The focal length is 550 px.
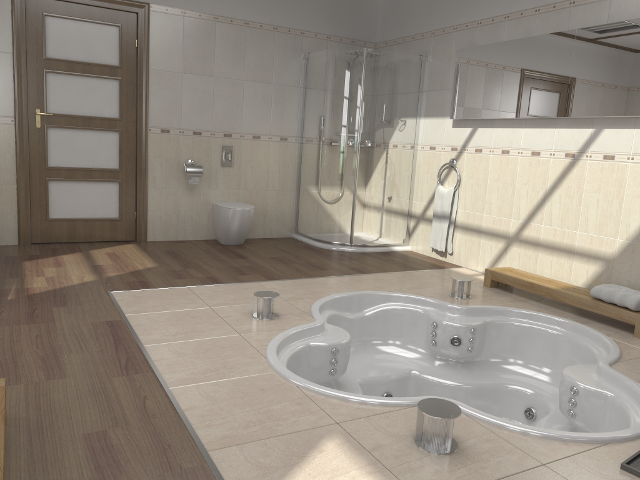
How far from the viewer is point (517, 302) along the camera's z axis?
3.88m

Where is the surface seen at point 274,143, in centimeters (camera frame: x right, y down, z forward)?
(-47, -99, 569)

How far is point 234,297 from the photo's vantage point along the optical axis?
3.55 m

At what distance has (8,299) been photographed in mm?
3223

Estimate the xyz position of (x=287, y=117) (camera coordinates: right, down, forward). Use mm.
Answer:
(-332, -1258, 5709)

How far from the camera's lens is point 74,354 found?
249cm

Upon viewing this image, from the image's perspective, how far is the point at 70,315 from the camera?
3.02 metres

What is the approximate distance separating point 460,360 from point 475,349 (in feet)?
0.43

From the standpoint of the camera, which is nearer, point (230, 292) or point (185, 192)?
point (230, 292)

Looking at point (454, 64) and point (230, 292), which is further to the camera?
point (454, 64)

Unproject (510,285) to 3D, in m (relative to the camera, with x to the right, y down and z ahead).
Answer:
(1.49, 0.36, 4.35)

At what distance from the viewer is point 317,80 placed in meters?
5.47

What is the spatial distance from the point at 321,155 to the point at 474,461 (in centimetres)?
396

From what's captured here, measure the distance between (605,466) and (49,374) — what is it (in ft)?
6.94

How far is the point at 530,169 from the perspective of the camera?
4.30m

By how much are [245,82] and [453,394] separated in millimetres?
3557

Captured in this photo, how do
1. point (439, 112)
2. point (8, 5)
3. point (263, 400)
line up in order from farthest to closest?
point (439, 112) > point (8, 5) > point (263, 400)

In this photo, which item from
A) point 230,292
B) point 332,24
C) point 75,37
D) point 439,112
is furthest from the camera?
point 332,24

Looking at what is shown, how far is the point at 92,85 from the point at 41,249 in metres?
1.47

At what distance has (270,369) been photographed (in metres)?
2.47

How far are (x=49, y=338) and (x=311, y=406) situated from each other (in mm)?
1386

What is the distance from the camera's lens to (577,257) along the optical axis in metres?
3.97
